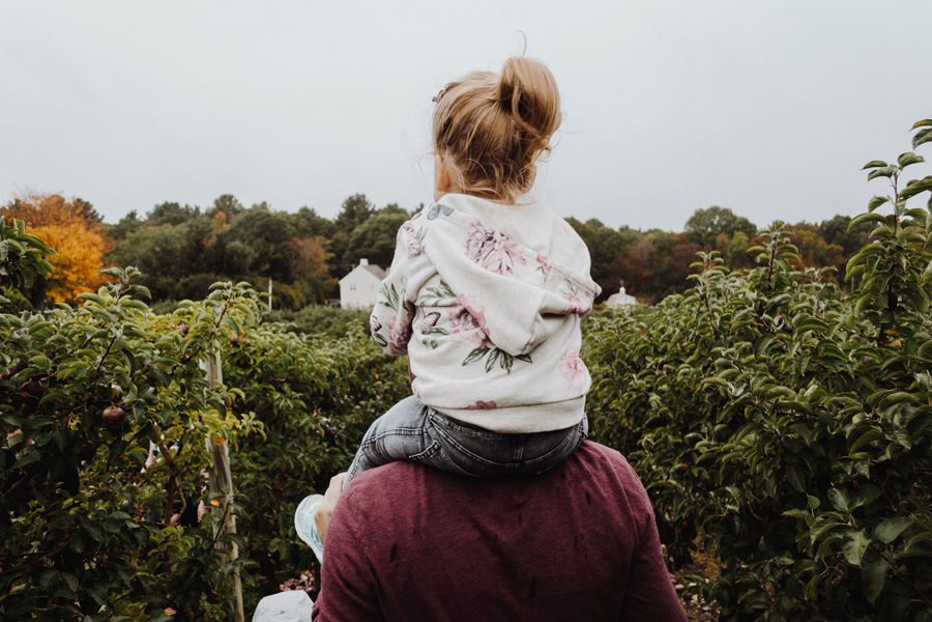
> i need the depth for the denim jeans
Close to 787 mm.
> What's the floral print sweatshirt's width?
It measures about 318 mm.
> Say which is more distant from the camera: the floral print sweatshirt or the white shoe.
The white shoe, I'd say.
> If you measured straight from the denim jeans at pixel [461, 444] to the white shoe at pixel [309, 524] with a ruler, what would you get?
359 mm
